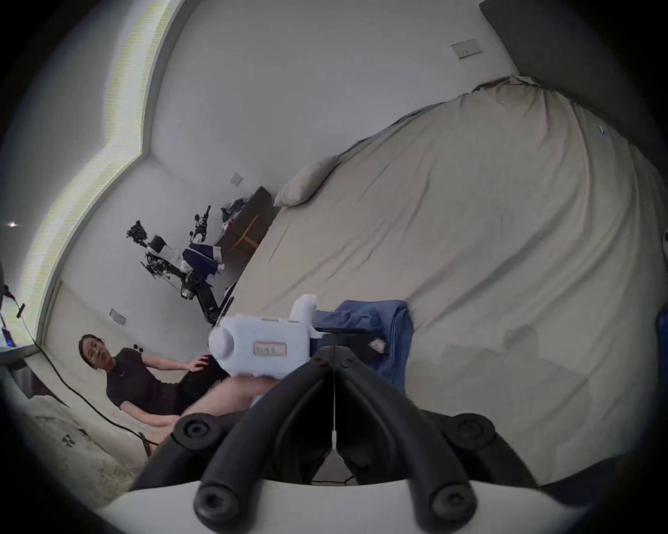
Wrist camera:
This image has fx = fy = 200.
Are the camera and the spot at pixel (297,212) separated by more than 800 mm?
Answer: yep
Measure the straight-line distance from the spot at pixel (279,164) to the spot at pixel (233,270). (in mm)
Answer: approximately 1139 mm
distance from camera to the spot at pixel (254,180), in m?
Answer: approximately 1.729 m
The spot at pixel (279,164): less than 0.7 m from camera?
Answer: nope
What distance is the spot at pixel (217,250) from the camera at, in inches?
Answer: approximately 54.8 in
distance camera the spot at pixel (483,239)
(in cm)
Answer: approximately 28.4 cm
